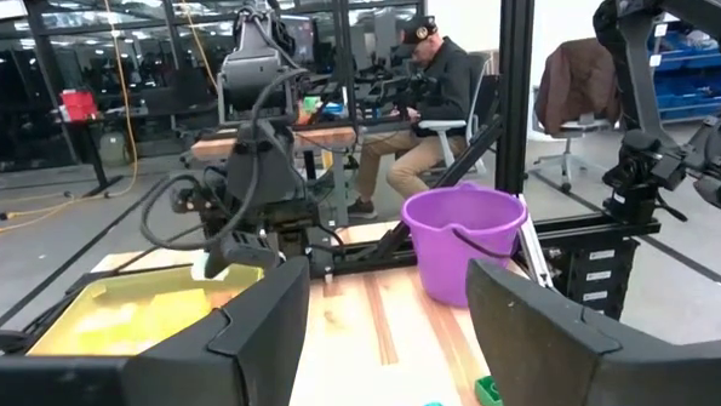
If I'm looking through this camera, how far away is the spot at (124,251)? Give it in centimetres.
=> The distance from the camera to the spot at (124,251) is 267.1 cm.
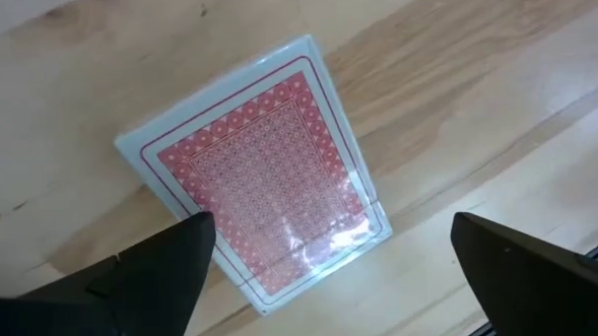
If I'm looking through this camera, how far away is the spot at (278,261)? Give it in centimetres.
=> The distance from the camera to the spot at (278,261) is 14.8 cm.
